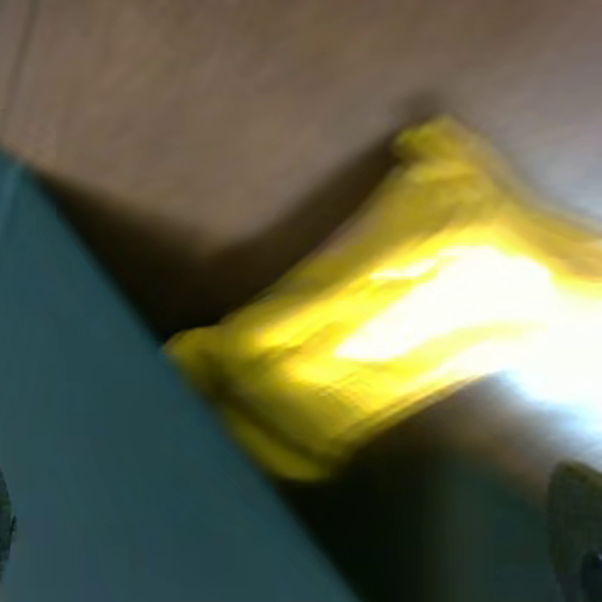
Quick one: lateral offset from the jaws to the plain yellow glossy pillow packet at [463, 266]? 5.1 cm right
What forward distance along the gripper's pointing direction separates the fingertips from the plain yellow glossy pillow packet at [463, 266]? 6.6 cm
